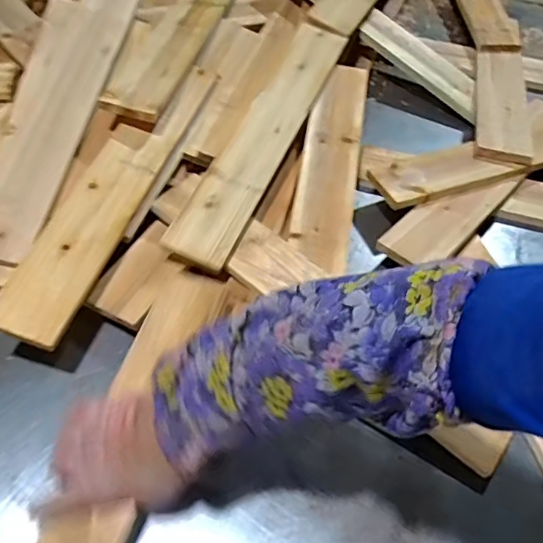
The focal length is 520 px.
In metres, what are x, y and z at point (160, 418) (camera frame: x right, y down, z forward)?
(-0.087, 0.116, 0.410)

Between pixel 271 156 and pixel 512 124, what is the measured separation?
0.38 meters

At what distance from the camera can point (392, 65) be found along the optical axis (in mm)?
909

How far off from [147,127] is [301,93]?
0.23 metres

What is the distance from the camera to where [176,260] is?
63.3 centimetres

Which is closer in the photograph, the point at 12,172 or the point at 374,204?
the point at 12,172

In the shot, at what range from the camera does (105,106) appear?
0.69m

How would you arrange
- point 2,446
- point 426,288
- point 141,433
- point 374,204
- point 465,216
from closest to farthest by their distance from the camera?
1. point 426,288
2. point 141,433
3. point 2,446
4. point 465,216
5. point 374,204

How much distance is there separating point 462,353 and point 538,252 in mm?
511

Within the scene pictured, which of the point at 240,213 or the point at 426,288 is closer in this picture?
the point at 426,288

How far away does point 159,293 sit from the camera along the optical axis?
1.973ft

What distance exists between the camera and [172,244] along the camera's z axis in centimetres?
61.3

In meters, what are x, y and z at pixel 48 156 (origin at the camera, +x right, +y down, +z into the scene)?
(-0.279, -0.143, 0.656)

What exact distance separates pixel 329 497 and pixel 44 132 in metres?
0.55

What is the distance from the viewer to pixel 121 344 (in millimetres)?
601

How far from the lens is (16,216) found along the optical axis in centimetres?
62.2

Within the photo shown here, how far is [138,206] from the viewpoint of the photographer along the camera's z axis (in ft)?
2.12

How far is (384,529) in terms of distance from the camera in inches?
19.90

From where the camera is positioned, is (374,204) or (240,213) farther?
(374,204)

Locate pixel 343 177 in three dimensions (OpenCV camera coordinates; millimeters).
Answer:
(103, -134, 745)

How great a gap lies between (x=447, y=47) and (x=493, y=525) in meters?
0.82

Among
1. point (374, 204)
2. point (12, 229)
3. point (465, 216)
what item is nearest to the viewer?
point (12, 229)

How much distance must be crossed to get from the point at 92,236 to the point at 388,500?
430mm
